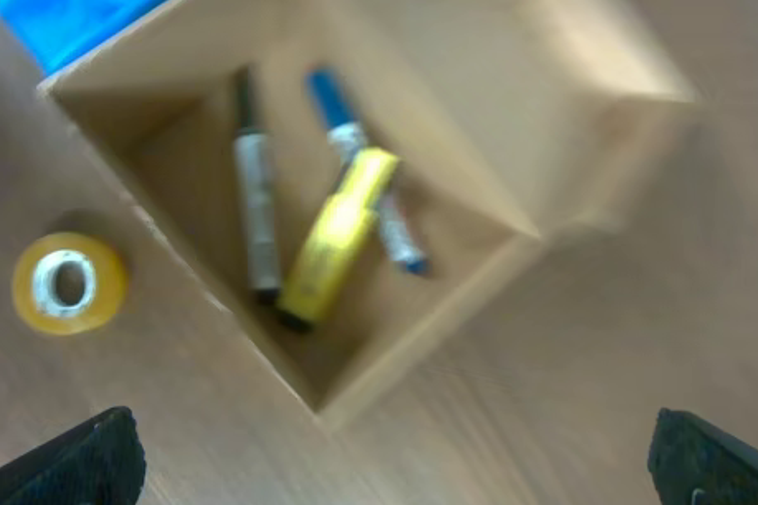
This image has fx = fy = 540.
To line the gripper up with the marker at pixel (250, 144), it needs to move 95 mm left.
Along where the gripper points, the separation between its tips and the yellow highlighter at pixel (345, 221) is 222 mm.
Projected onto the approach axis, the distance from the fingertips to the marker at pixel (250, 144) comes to 251 mm.
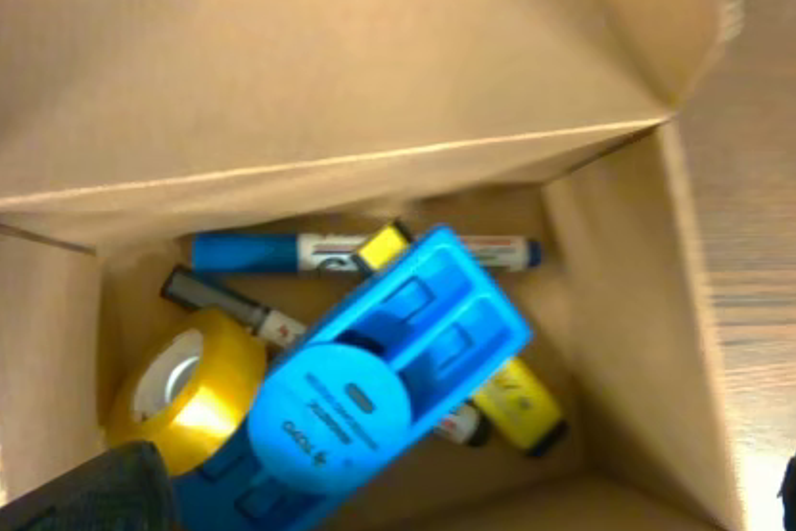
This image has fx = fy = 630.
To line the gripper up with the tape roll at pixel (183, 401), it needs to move 90 mm left.
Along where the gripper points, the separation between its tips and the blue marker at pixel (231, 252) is 137 mm.
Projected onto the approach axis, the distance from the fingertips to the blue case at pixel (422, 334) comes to 109 mm.
